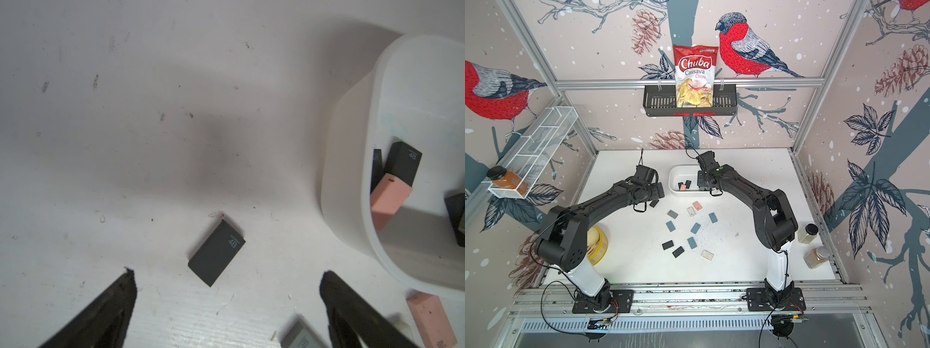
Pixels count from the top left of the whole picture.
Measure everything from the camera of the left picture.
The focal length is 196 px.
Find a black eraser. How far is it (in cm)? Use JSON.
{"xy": [216, 253], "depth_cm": 15.8}
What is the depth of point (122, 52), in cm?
17.5
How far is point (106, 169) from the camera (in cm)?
16.4
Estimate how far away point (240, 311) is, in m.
0.165
